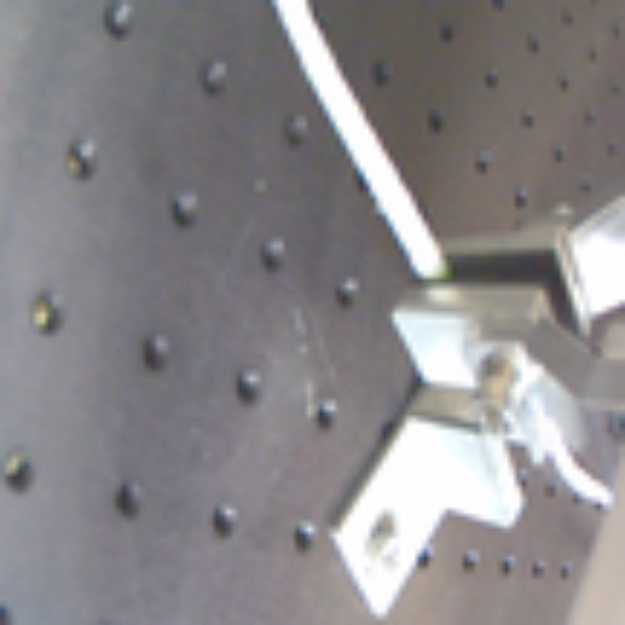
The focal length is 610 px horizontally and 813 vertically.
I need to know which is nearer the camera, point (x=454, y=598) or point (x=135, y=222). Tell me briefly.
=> The nearer one is point (x=135, y=222).
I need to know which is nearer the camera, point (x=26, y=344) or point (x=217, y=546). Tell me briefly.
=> The nearer one is point (x=26, y=344).
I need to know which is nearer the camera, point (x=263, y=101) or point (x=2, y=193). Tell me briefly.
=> The nearer one is point (x=2, y=193).
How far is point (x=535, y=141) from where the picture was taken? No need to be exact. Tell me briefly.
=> The camera is 9 inches from point (x=535, y=141).
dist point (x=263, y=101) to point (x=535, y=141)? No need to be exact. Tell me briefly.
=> The distance is about 5 inches.
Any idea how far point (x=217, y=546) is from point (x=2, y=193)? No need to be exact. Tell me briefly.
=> roughly 3 inches
